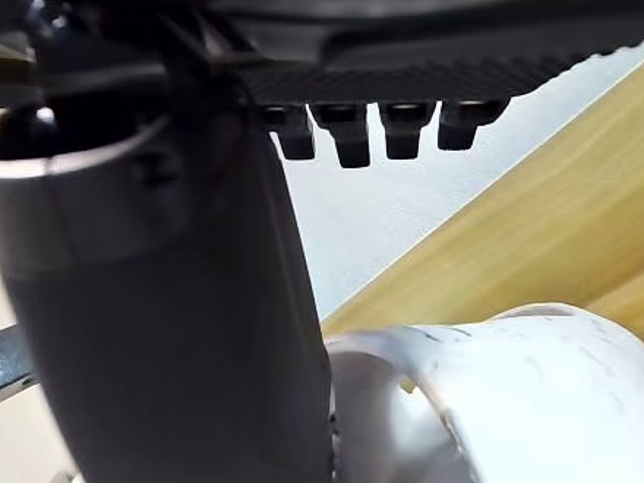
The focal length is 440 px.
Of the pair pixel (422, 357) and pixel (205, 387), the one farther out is pixel (422, 357).
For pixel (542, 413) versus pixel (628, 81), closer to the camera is pixel (542, 413).
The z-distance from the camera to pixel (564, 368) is 11.8 cm.
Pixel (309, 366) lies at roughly 6.9 cm from the camera.
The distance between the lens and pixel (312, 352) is 7.1 cm.
